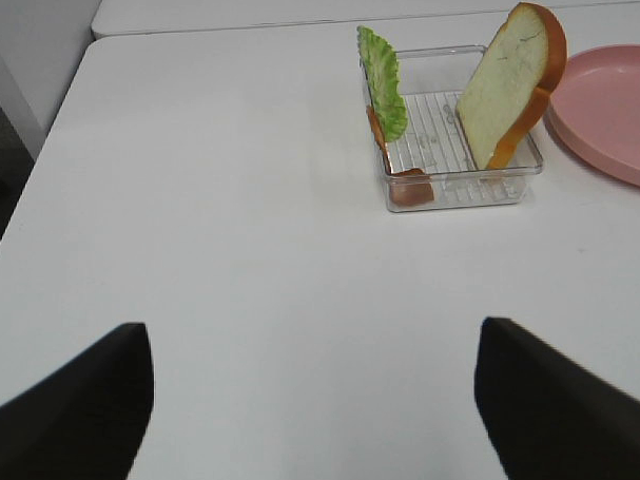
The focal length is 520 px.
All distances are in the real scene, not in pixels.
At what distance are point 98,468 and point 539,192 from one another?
1.520 feet

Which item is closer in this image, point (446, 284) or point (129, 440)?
point (129, 440)

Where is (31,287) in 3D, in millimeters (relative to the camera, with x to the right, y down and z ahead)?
(-238, 39, 431)

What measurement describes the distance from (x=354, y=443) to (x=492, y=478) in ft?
0.285

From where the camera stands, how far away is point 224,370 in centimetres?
38.1

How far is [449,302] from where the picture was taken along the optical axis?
412 mm

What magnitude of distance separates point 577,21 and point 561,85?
16.6 cm

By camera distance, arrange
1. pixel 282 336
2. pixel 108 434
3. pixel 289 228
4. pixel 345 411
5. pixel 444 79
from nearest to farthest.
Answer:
1. pixel 108 434
2. pixel 345 411
3. pixel 282 336
4. pixel 289 228
5. pixel 444 79

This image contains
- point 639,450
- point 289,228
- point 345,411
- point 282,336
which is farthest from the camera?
point 289,228

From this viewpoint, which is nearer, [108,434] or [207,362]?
[108,434]

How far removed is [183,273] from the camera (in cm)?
43.6

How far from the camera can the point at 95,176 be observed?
0.510m

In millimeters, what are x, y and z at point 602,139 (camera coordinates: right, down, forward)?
(275, -98, 513)

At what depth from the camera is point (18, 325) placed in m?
0.409

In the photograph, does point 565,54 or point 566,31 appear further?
point 566,31

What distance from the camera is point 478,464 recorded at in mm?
338

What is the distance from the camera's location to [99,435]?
0.311 ft

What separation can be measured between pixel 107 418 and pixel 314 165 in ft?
1.410

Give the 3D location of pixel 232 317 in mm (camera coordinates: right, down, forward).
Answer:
(-68, 60, 408)

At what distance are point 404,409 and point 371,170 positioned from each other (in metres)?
0.234

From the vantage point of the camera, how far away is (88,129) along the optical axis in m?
0.557

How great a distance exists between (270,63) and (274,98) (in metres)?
0.069

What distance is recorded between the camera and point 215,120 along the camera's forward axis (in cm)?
55.9
